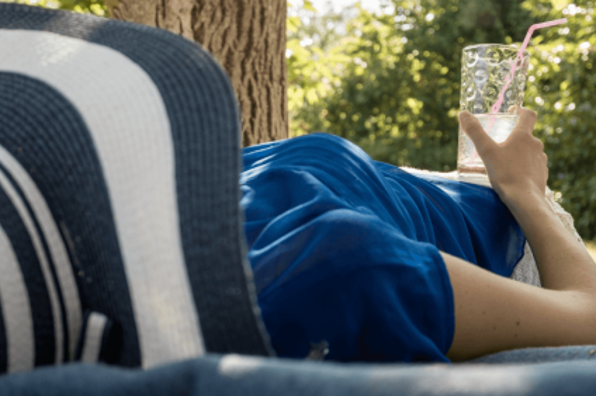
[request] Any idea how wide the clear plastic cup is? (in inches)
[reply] 2.6 in.
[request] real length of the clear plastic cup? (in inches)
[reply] 5.6 in.
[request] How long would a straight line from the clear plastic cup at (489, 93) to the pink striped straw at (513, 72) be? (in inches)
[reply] 1.3 in.
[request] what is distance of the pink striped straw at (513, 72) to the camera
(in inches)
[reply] 34.9 in.
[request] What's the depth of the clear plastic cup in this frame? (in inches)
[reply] 35.1 in.
